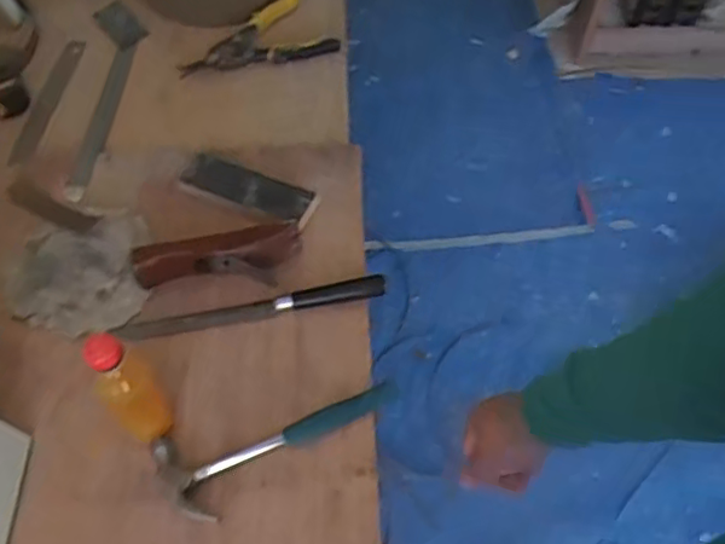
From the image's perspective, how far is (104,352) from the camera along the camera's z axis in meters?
0.589

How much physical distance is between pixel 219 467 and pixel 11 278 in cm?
35.5

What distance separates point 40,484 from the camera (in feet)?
2.274

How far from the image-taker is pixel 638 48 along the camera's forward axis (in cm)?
178.9

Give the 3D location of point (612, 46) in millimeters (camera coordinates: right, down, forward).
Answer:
(633, -572, 1786)

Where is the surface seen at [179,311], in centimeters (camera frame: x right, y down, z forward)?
(-21.2, 4.5, 81.4)

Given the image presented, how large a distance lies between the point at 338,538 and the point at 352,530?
1.5 cm

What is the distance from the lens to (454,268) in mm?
1543

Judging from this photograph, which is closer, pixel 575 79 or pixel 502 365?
pixel 502 365

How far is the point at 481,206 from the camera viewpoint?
1.651 m

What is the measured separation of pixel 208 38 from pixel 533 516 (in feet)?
3.183

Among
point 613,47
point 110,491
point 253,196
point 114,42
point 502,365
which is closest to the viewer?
point 110,491

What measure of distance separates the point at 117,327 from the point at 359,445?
30.6cm

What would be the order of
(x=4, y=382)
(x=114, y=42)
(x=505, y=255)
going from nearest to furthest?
(x=4, y=382), (x=114, y=42), (x=505, y=255)

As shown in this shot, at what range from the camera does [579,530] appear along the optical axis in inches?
48.92

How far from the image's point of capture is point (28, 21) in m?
1.101

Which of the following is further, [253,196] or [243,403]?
[253,196]

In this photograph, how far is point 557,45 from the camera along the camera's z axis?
5.903 feet

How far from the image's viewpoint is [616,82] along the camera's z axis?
177.5 cm

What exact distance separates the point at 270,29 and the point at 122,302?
59.8cm

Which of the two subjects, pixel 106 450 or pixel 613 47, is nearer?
pixel 106 450

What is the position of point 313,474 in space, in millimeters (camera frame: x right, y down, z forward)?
(-49, 201, 699)

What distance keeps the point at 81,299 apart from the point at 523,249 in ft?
3.347
